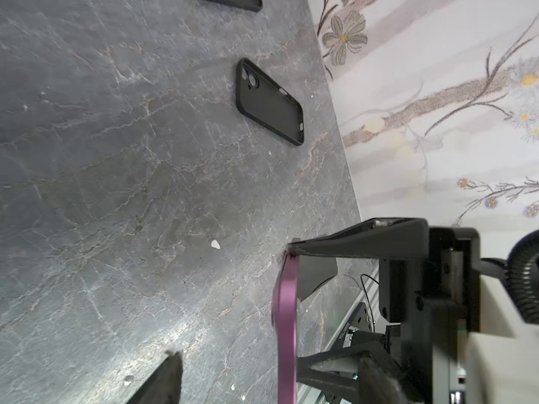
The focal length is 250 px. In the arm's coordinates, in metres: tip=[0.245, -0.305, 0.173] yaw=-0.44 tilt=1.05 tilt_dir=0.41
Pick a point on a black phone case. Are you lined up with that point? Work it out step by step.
Black phone case: pixel (265, 102)
Spot straight below the gripper: (109, 329)
Gap right in the image ≈ 0.164 m
Gap up in the image ≈ 0.279 m
Image right, in the arm's axes = (cos(yaw), sin(yaw)) = (cos(-0.44), sin(-0.44)) = (0.905, -0.426)
Image up, in the arm's axes = (-sin(yaw), cos(yaw)) = (0.426, 0.905)
Move = gap right × image right + gap up × image up = 0.164 × (0.905, -0.426) + 0.279 × (0.426, 0.905) = (0.267, 0.183) m
Goal = tip + move = (0.245, -0.305) + (0.267, 0.183) = (0.512, -0.122) m
Length of the move = √(0.267² + 0.183²) = 0.324 m
Lined up (within 0.02 m)? 0.324 ≥ 0.02, so no
